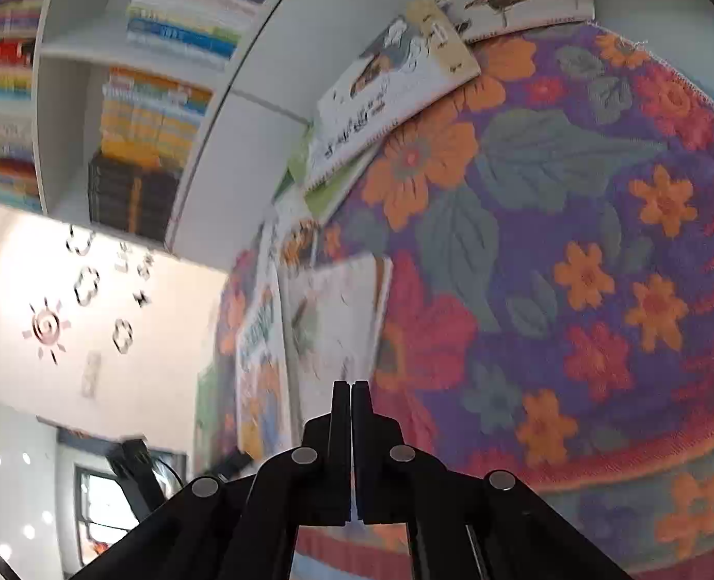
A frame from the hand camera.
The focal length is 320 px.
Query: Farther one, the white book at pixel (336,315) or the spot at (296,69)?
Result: the spot at (296,69)
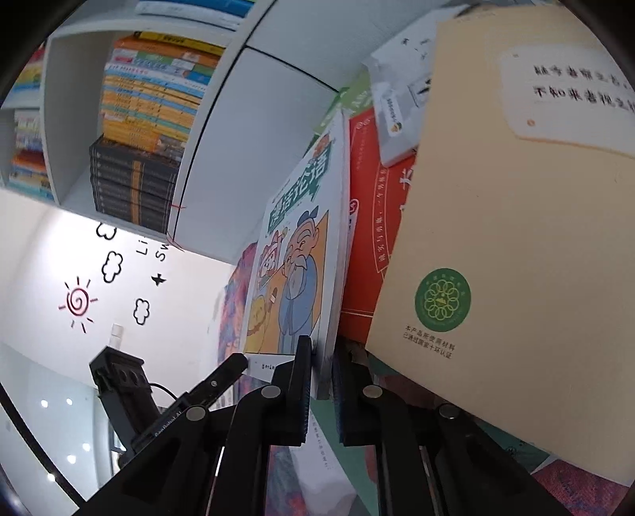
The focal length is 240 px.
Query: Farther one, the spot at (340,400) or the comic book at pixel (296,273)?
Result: the comic book at pixel (296,273)
